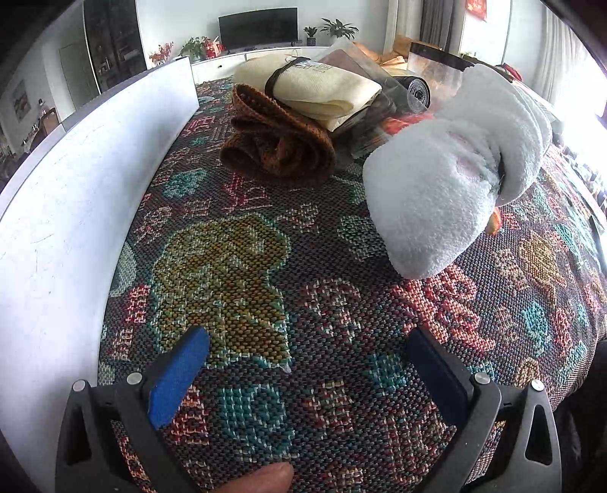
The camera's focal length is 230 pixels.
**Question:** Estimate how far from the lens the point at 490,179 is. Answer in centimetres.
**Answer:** 7.6 cm

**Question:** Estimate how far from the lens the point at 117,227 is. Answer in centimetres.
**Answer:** 13.2 cm

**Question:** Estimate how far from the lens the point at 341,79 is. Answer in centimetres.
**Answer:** 13.0 cm

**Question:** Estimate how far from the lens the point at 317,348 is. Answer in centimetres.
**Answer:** 10.7 cm

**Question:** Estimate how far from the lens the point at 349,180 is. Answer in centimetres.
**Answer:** 17.4 cm

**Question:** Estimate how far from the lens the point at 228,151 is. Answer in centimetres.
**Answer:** 15.3 cm

